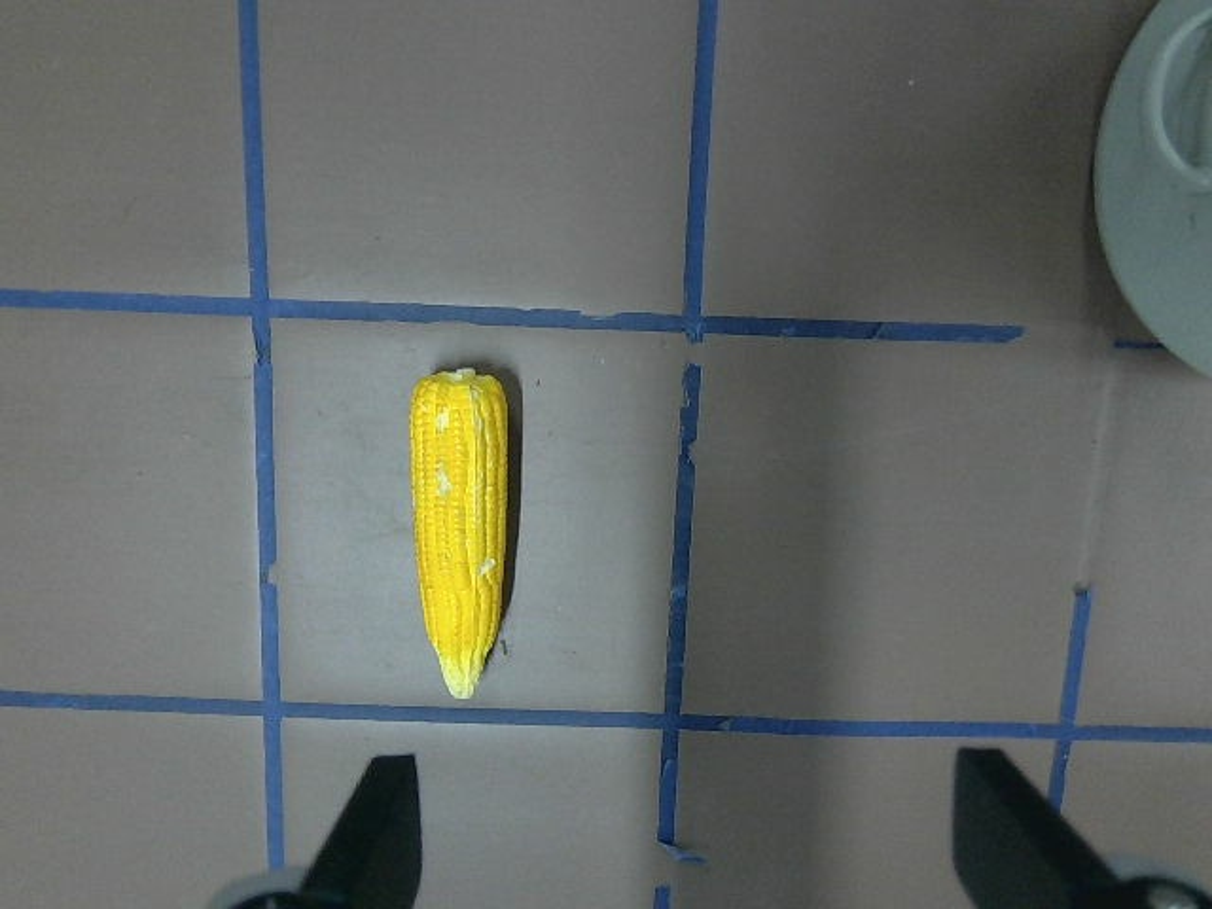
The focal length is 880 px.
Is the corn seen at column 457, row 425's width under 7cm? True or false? True.
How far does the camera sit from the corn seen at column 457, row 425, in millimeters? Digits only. 445
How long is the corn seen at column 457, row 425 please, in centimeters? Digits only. 18.4
